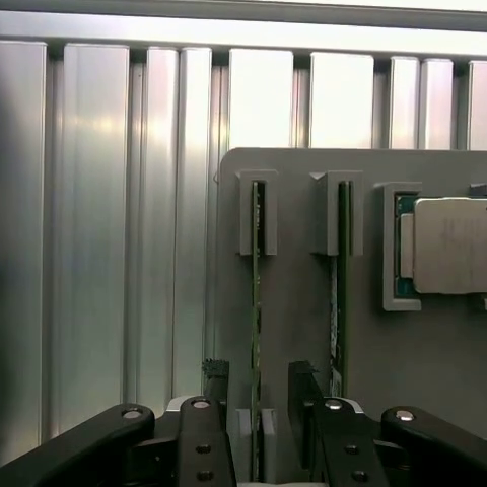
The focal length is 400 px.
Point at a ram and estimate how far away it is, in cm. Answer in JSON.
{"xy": [256, 264], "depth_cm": 16.5}
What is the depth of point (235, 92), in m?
0.193
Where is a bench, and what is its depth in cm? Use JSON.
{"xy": [101, 254], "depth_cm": 19.4}
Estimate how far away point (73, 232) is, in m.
0.193
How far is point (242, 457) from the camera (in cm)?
17.6
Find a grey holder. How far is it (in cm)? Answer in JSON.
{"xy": [425, 355], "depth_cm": 19.1}
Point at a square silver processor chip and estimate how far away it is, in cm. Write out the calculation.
Position in the image: (455, 246)
Endpoints: (455, 197), (455, 293)
Span in pixels = 293 - 197 = 96 px
Real span ~ 4.3 cm
Depth = focal length * real span / span in pixels = 400 * 4.3 / 96 = 17.9 cm
